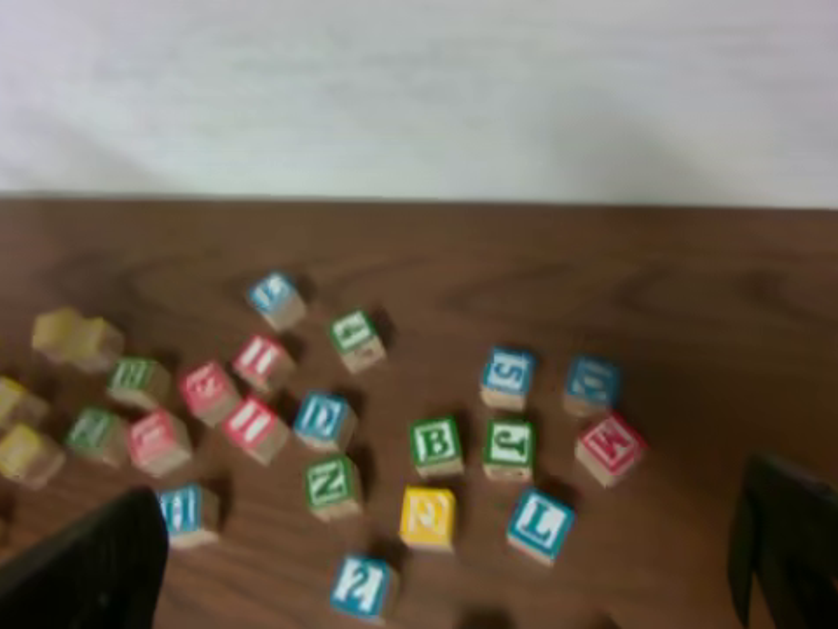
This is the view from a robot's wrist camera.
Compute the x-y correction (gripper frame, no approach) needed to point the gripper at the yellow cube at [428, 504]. Move the gripper 0.2in left and 7.0in down.
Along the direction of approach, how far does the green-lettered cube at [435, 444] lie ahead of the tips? I'd say 8.8in.
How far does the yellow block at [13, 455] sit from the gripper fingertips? About 17.3in.
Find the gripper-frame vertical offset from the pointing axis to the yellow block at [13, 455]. It's 7.5in down.
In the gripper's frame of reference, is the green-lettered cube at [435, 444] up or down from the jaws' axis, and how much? Shift 6.2in down.
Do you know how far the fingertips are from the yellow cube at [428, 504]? It measures 10.4in.
